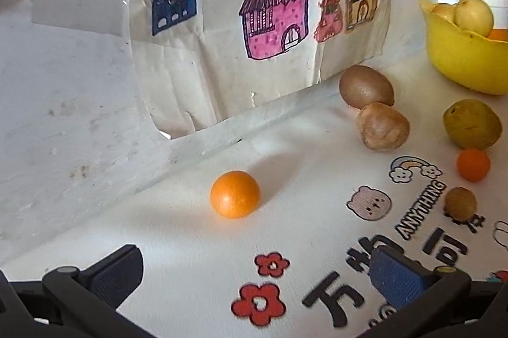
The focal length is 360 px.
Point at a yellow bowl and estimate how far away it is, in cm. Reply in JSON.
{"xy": [475, 62], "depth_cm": 40.9}
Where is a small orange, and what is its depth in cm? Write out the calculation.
Location: (235, 194)
Opposite edges: (210, 194), (260, 194)
Span in the image = 260 - 210 = 50 px
Physical span ≈ 3.5 cm
Distance from the camera = focal length * physical span / span in the image = 360 * 3.5 / 50 = 25.2 cm
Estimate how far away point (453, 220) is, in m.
0.26
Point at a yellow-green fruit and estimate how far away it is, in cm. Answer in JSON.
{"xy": [473, 125], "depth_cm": 31.0}
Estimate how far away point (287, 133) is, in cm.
34.3
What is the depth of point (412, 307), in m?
0.07
